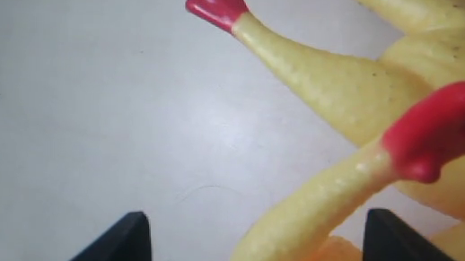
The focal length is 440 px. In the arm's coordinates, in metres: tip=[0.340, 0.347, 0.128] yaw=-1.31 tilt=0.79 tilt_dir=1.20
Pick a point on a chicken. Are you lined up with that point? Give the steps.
Chicken: pixel (452, 41)
Where the gripper would land if lowered vertically: (319, 227)
Gap right in the picture ≈ 0.031 m
Gap up in the picture ≈ 0.068 m
Picture right, in the arm's axes = (cos(yaw), sin(yaw)) = (cos(-1.31), sin(-1.31)) = (0.258, -0.966)
Picture up, in the arm's axes = (-sin(yaw), cos(yaw)) = (0.966, 0.258)
Move = gap right * picture right + gap up * picture up = 0.031 * (0.258, -0.966) + 0.068 * (0.966, 0.258) = (0.074, -0.012) m
Target = tip + move = (0.340, 0.347) + (0.074, -0.012) = (0.414, 0.335) m
Length of the move = sqrt(0.074^2 + (-0.012)^2) = 0.075 m
Lined up (within 0.02 m)? 0.075 >= 0.02, so no
